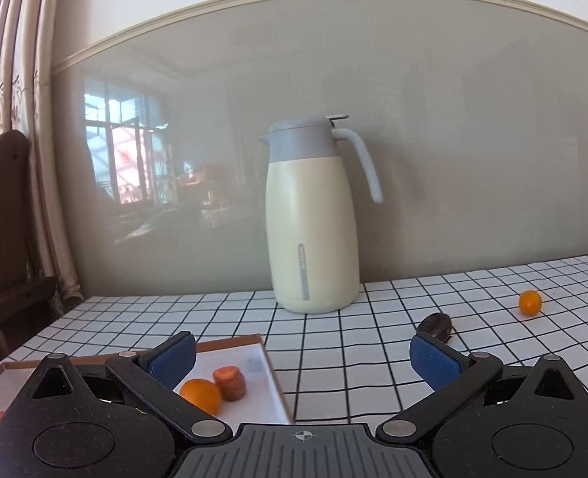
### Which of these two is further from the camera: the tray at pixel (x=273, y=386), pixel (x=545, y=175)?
pixel (x=545, y=175)

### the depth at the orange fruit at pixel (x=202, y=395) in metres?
0.249

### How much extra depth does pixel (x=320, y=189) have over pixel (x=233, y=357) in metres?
0.112

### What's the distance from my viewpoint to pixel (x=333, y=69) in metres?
0.514

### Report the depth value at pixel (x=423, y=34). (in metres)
0.481

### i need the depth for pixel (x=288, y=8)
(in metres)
0.495

